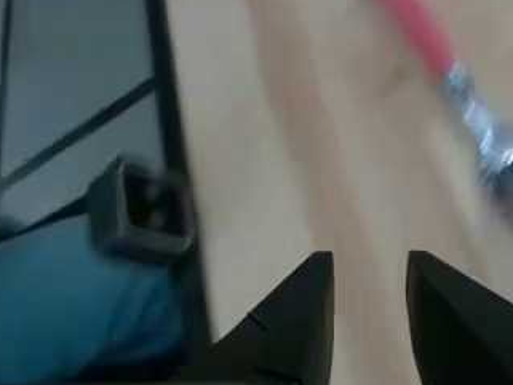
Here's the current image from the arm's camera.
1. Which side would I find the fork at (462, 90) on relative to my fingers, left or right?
right
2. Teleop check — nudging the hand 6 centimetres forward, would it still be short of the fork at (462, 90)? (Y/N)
Y.
